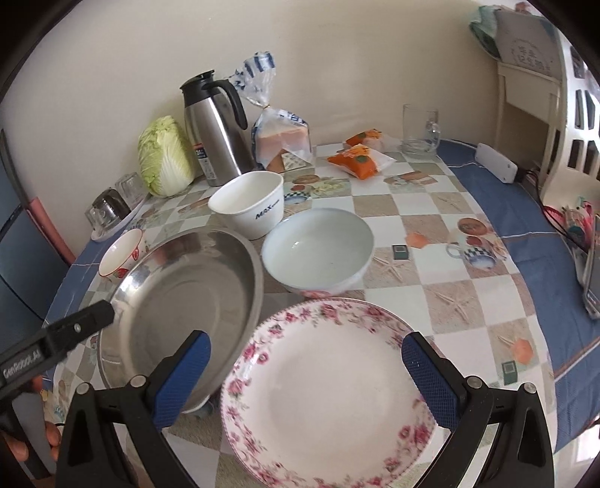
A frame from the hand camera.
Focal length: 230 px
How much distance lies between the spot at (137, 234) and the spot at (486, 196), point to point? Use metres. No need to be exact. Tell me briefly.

The Euclidean distance from the spot at (137, 234) to the spot at (486, 196) measures 0.64 metres.

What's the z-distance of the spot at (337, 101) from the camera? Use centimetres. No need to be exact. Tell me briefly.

The estimated depth of the spot at (337, 101) from the camera is 46 centimetres.

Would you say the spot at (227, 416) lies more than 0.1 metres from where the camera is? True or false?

True.

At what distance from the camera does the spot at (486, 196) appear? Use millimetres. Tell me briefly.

The spot at (486, 196) is at a depth of 305 millimetres.

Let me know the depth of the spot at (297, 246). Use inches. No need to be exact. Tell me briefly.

The spot at (297, 246) appears at a camera distance of 11 inches.

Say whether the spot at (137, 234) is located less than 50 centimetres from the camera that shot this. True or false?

True.

